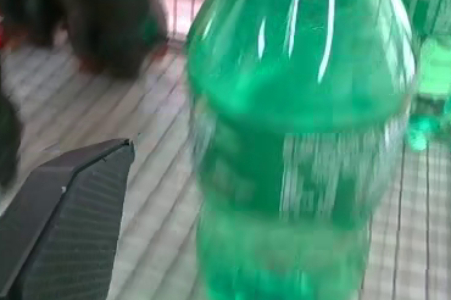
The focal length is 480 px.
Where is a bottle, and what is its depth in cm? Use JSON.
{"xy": [301, 56], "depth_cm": 11.1}
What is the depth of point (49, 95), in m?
0.29
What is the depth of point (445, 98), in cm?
25.4
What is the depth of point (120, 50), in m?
0.28
